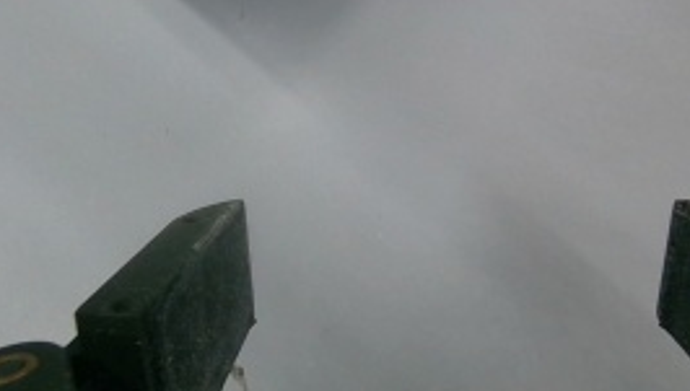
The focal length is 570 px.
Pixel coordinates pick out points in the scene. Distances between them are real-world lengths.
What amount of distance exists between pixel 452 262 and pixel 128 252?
9.4 cm

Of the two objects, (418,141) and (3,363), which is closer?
(3,363)

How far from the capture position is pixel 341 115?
0.160m

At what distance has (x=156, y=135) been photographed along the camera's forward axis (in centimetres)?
17.4

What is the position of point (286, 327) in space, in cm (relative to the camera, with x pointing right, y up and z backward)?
(-1.5, -3.6, -15.6)

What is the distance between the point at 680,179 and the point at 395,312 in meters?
0.081

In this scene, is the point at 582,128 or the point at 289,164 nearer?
the point at 582,128

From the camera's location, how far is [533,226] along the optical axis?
5.58 inches

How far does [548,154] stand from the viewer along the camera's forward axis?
143mm

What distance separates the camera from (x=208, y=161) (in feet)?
0.553

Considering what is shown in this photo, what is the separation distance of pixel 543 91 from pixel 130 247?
12.5cm

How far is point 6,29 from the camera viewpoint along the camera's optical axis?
0.194m

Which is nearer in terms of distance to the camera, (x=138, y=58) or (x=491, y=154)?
(x=491, y=154)

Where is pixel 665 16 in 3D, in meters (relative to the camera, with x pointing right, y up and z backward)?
(0.084, 0.047, -0.139)

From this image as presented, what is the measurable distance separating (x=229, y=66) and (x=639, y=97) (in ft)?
0.377

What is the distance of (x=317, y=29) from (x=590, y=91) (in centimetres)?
7.8

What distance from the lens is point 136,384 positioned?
0.225 ft

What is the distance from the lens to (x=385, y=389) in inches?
5.79

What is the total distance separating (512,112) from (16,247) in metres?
0.152

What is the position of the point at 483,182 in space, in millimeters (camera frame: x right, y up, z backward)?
(37, 3, -147)

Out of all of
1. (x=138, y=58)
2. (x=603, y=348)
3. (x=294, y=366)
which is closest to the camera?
(x=603, y=348)

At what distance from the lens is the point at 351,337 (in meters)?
0.151

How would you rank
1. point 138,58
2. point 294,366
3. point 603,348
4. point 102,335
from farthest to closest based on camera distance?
point 138,58 → point 294,366 → point 603,348 → point 102,335
